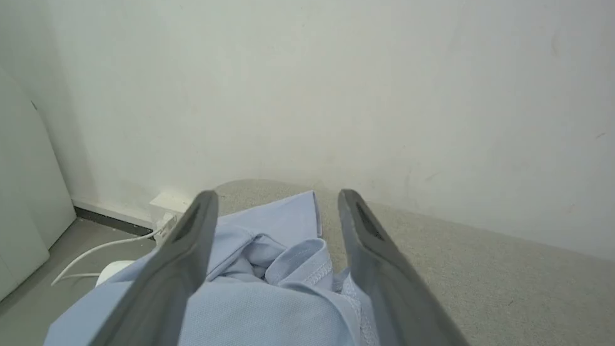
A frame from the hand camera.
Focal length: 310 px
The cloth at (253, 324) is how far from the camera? 7.6in.
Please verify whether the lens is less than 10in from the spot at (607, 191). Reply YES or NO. NO.
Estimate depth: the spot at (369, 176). 22.6in.
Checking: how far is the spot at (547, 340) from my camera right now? 10.8in.
